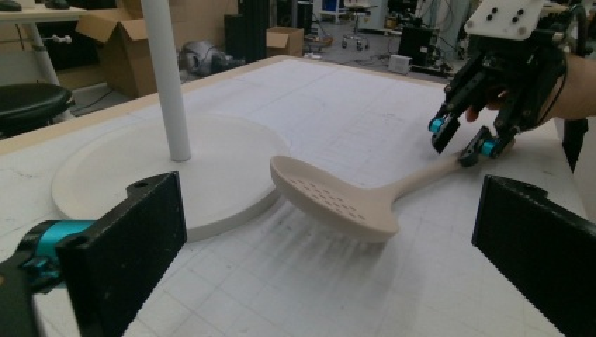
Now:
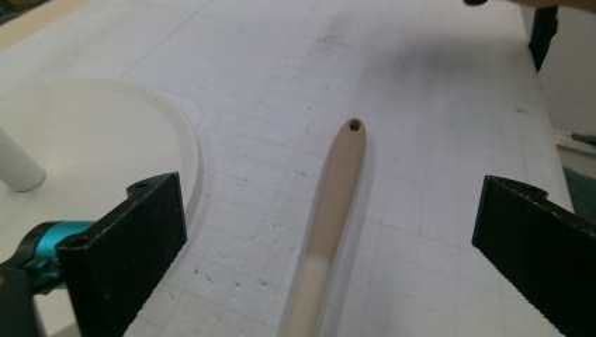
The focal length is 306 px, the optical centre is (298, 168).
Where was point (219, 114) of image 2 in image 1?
[304, 145]
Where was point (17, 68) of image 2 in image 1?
hidden
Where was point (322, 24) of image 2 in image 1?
[383, 106]
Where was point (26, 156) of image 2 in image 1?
[188, 139]
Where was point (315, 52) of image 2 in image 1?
[376, 121]
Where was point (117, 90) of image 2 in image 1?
[238, 122]
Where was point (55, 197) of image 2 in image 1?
[197, 166]
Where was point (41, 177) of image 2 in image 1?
[188, 156]
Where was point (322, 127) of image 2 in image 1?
[379, 161]
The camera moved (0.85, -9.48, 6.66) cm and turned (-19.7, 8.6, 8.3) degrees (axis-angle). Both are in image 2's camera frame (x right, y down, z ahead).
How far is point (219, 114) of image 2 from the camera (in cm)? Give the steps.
Match in image 1: (304, 145)
Lens distortion: small
Without the rotation = (304, 145) rotated by (19.7, -8.6, -8.3) degrees = (244, 34)
Parallax in y = 34 - 114 = -80 px
Pixels from centre = 34 - 168 = -134 px
Depth = (focal length * move down - pixels from centre * move ahead) / parallax = (306 * (-9.48) - (-134) * 6.66) / (-80) = (-2900.88 - (-892.44)) / (-80) = -2008.44 / (-80) = 25.1 cm
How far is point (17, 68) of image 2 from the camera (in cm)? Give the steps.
Match in image 1: hidden, so can't triangulate
Estimated depth ~ 27.9 cm
